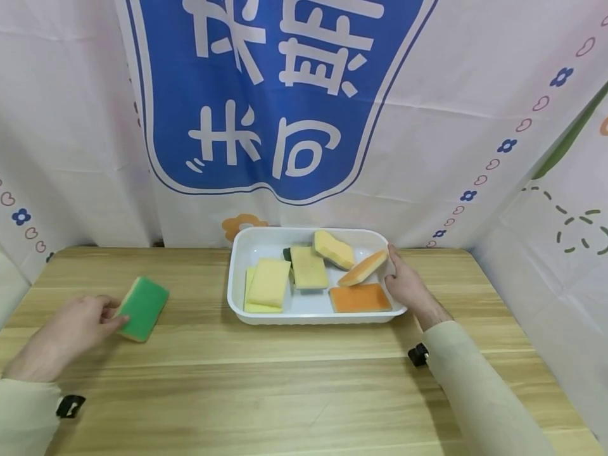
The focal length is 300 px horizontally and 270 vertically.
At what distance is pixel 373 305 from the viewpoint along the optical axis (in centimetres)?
63.8

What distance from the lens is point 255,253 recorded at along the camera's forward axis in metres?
0.691

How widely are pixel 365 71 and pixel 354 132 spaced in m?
0.110

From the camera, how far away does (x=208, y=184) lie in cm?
57.5

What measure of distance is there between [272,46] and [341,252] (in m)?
0.461

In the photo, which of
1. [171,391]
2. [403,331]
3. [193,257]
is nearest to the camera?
[171,391]

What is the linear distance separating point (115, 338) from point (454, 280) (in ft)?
2.390

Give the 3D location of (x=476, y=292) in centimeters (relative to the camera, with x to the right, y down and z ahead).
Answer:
(40.2, 16.7, 71.8)

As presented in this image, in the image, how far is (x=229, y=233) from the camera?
2.279 feet

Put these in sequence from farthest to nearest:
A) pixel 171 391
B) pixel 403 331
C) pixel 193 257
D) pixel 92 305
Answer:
pixel 193 257 > pixel 403 331 > pixel 171 391 > pixel 92 305

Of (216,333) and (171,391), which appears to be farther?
(216,333)

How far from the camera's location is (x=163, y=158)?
0.514 metres

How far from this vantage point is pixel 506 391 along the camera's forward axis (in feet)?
1.401

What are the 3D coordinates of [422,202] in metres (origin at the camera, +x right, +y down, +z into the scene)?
(0.272, -0.065, 0.706)

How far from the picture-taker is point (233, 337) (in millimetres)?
572

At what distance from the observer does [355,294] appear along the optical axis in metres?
0.654

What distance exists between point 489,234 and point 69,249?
3.353 ft

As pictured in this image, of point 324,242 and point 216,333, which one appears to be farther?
point 324,242

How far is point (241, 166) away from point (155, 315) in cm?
35.1

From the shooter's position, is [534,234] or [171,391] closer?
[171,391]

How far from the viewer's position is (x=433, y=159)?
61.4cm

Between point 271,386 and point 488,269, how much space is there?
0.620 meters

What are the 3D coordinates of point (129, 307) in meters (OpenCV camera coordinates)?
(-0.312, 0.157, 0.538)
